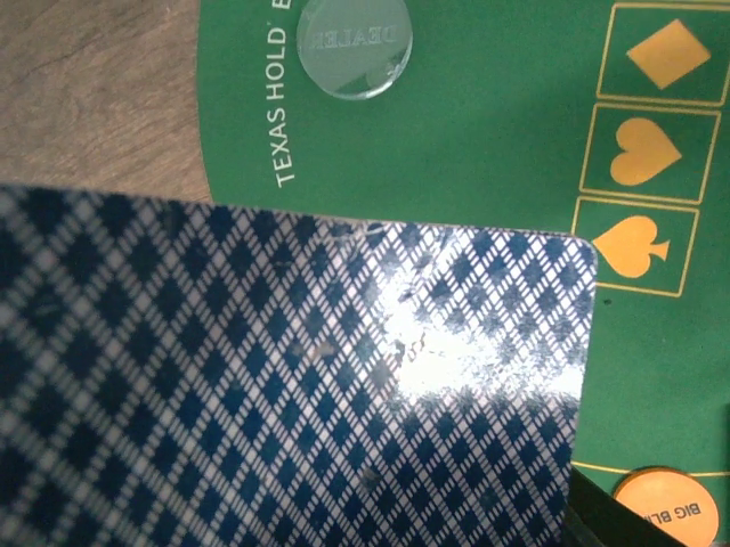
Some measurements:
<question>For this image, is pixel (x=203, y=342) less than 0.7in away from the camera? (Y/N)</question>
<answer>N</answer>
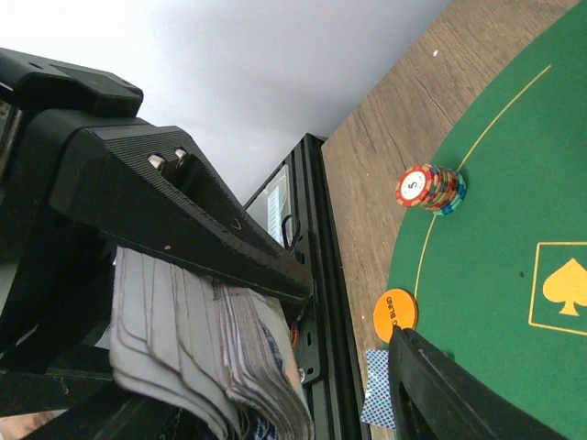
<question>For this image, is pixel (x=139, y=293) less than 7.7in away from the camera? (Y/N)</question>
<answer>Y</answer>
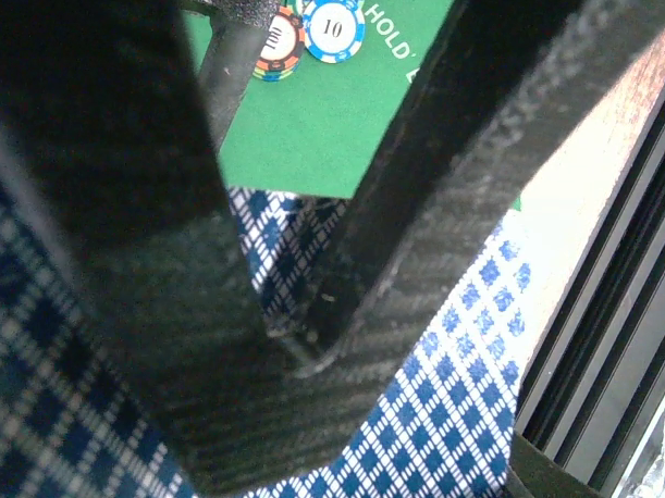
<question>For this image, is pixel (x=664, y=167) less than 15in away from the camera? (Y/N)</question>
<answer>Y</answer>
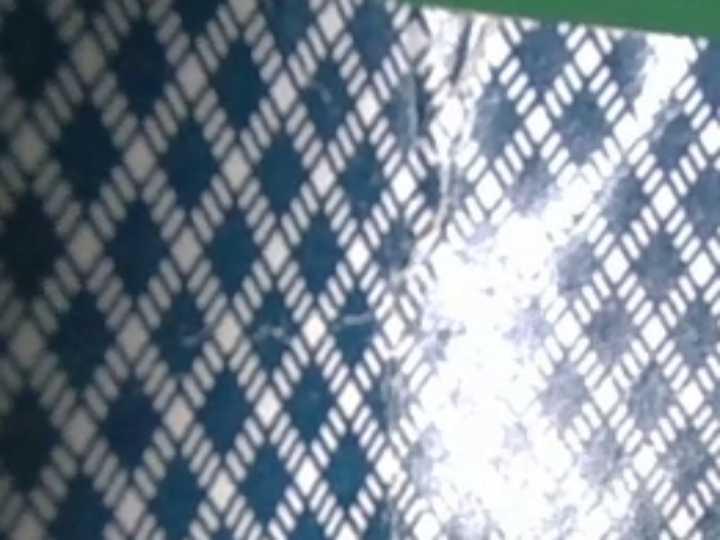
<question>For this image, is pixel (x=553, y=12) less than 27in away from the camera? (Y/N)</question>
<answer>Y</answer>
